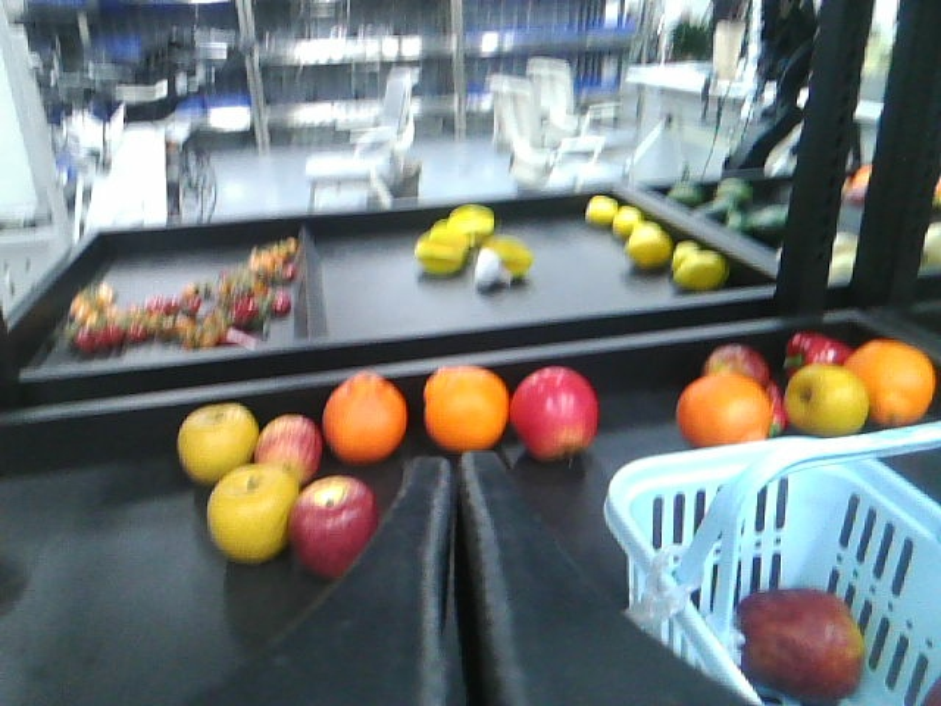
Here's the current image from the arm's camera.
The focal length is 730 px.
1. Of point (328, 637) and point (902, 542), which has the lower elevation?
point (902, 542)
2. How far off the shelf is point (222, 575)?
0.0 centimetres
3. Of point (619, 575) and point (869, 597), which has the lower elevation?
point (619, 575)
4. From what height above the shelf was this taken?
44.3 centimetres
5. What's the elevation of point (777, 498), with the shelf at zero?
11.1 centimetres
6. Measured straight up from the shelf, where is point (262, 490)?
6.2 centimetres
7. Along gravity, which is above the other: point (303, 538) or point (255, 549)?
point (303, 538)
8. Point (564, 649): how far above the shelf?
39.2 centimetres
